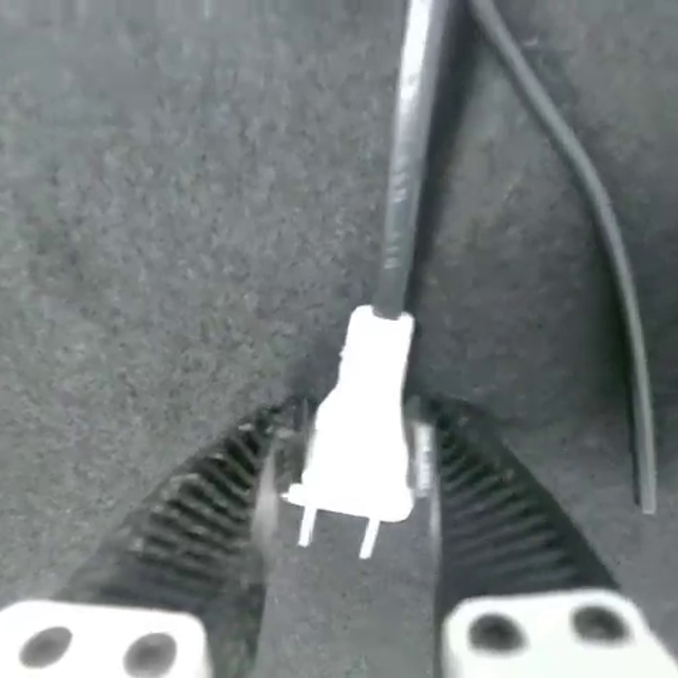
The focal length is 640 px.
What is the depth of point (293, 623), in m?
0.151
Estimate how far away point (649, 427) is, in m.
0.116
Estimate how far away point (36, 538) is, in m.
0.141
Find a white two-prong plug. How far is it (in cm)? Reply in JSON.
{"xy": [358, 455], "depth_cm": 11.8}
